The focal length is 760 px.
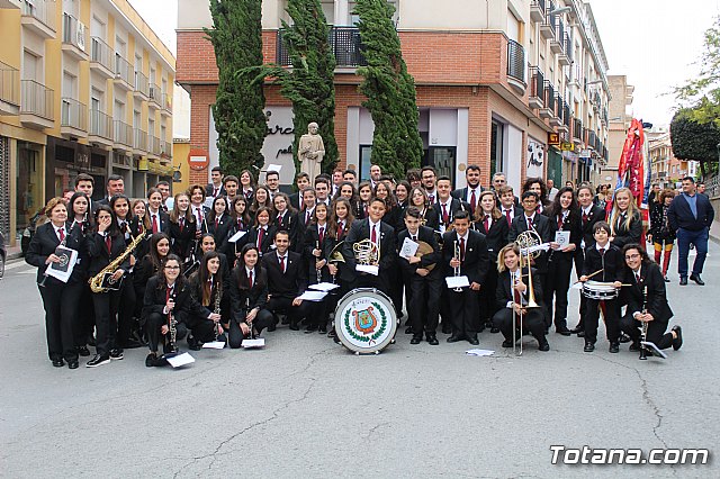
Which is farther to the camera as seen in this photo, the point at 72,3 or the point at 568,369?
the point at 72,3

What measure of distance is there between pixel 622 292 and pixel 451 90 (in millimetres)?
15923

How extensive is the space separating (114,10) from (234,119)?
59.7 ft

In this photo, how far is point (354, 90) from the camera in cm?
2350

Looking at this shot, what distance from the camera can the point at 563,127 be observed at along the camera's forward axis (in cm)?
3956

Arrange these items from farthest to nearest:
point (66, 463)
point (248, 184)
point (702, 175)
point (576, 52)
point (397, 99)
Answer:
1. point (702, 175)
2. point (576, 52)
3. point (397, 99)
4. point (248, 184)
5. point (66, 463)

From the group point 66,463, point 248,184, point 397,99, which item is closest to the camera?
point 66,463

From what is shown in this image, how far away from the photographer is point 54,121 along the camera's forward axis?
2928cm

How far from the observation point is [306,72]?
21062 millimetres

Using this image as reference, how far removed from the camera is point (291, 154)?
23312 millimetres

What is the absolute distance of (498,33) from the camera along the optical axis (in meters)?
23.0

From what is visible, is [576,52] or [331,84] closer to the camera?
[331,84]

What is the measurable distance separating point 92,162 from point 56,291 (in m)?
28.2

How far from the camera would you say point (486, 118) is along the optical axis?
77.1ft

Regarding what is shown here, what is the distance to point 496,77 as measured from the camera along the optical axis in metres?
23.0

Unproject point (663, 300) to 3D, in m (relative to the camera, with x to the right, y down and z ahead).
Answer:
(3.16, 0.64, 7.98)

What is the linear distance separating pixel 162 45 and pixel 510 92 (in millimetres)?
27465

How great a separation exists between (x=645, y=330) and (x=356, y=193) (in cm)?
427

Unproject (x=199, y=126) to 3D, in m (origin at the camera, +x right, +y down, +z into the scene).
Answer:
(-4.97, -3.51, 23.72)

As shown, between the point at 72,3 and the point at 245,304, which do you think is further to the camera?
the point at 72,3

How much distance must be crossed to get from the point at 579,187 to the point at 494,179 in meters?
1.52

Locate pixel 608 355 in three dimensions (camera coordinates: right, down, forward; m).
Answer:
(2.67, 1.25, 8.23)

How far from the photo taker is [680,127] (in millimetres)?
50344
